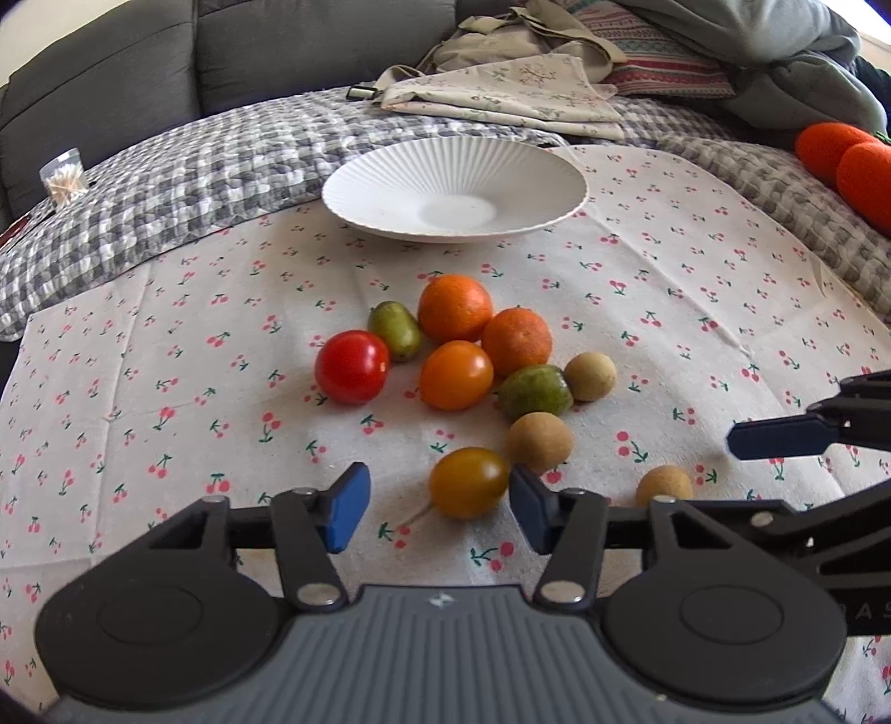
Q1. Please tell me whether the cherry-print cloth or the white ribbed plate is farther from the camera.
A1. the white ribbed plate

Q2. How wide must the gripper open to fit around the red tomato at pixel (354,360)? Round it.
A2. ~4 cm

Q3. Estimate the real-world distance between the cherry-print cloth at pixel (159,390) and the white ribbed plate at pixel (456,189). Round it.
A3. ~30 cm

